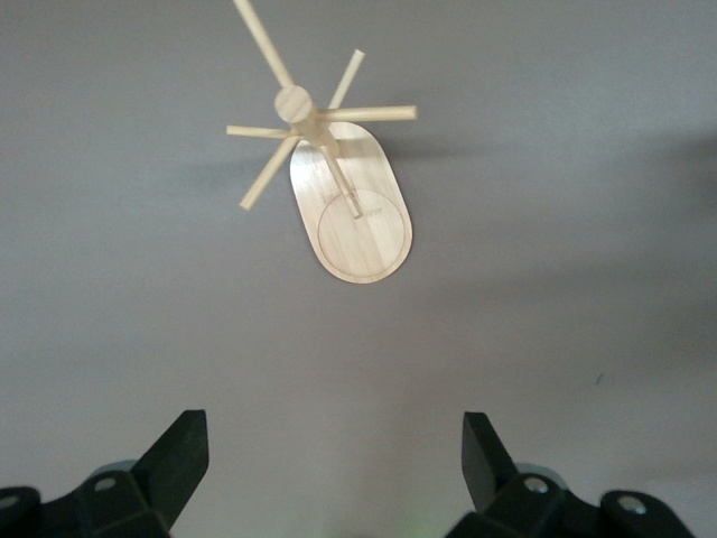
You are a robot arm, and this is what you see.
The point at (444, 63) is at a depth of 55.8 centimeters.
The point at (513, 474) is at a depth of 11.4 centimeters.
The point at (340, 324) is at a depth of 62.0 centimeters.
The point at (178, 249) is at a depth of 60.4 centimeters.
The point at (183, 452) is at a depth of 13.0 centimeters.
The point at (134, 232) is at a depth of 60.1 centimeters.
